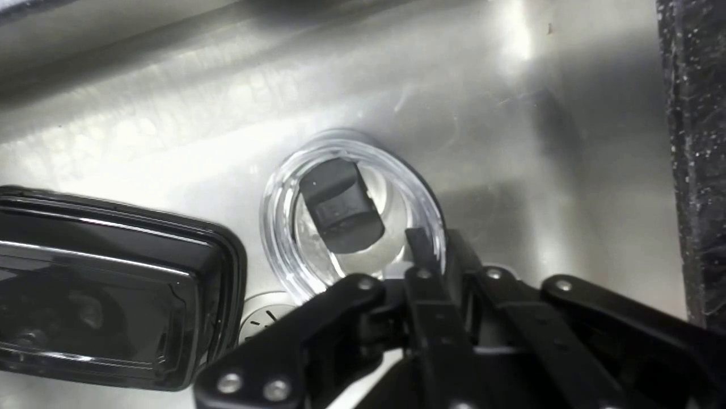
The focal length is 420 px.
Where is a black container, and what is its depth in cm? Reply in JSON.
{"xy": [125, 274], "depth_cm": 29.4}
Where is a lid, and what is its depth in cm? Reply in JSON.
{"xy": [346, 197], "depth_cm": 18.4}
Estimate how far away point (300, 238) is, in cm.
19.8
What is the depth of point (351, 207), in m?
0.183
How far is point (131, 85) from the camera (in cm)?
30.7
